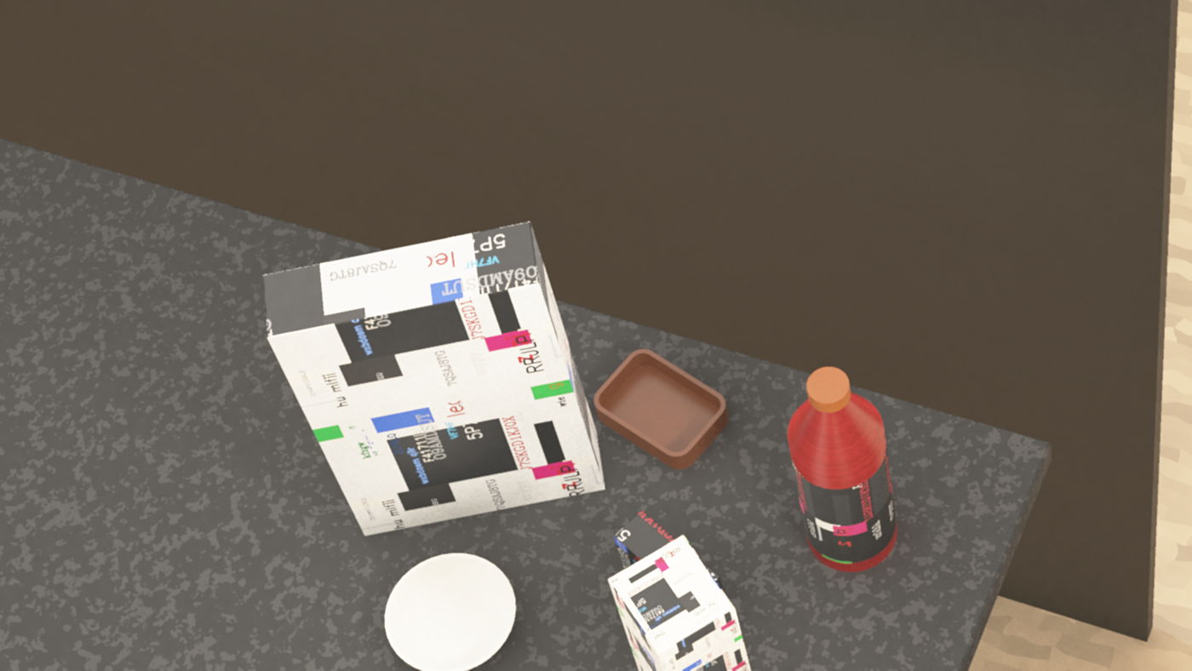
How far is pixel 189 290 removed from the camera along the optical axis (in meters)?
2.281

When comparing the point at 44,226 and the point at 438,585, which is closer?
the point at 438,585

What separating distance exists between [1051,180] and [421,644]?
66.1cm

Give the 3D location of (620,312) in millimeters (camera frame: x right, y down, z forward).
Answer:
(25, -24, 2764)

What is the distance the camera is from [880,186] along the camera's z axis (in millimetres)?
2356

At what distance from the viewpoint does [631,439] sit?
212.9 cm

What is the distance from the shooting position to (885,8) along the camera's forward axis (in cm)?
213.4

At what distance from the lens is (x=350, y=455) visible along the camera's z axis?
201.9 centimetres

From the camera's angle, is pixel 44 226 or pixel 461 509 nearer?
pixel 461 509

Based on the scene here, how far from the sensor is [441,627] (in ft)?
6.778

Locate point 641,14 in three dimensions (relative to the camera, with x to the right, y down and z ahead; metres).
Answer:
(0.039, -0.275, 2.286)

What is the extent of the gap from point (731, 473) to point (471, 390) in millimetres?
251

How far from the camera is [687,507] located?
209.3cm

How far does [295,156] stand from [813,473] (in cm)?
101.6

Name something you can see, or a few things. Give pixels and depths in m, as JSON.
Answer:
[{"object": "bowl", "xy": [449, 613], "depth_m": 2.071}, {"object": "tray", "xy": [661, 409], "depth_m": 2.140}]

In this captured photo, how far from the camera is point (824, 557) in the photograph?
2.035 m

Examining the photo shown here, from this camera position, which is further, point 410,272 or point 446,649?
point 446,649

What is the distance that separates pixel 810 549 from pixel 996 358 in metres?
0.534
